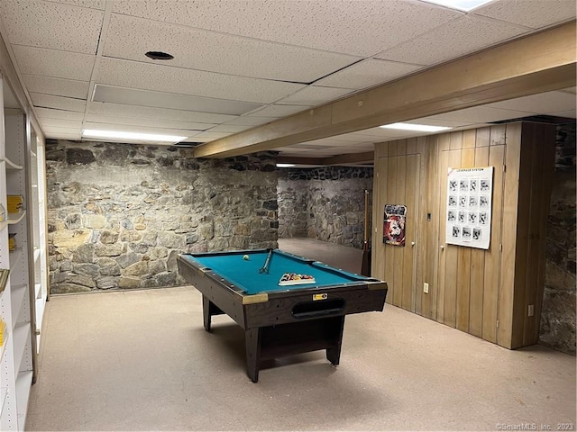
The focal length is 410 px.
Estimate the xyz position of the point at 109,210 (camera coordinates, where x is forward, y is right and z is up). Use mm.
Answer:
(5535, -2410, 79)

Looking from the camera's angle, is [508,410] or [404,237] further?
[404,237]

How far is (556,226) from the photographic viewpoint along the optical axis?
12.1ft

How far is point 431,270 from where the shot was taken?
4473mm

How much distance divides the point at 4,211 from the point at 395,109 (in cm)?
196

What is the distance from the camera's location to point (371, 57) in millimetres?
1875

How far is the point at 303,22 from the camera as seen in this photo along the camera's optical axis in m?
1.50

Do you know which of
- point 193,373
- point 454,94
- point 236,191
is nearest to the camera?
point 454,94

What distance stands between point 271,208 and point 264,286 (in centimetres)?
350

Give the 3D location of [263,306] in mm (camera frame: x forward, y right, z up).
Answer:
(2670, -161, -589)

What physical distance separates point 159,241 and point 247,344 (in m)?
3.17

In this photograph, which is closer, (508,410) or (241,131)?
(508,410)

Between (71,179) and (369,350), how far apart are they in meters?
4.24

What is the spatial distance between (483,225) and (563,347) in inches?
49.5

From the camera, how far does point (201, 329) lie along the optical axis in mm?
4168

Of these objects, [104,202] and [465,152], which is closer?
[465,152]

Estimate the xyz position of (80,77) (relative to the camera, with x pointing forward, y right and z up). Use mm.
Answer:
(2279, -1153, 768)

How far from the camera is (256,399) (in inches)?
110

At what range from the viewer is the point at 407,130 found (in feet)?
13.5

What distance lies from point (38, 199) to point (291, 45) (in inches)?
163

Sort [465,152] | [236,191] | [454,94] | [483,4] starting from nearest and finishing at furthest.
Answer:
1. [483,4]
2. [454,94]
3. [465,152]
4. [236,191]

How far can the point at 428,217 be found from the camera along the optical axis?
4.51 meters

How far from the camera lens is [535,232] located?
12.0 ft
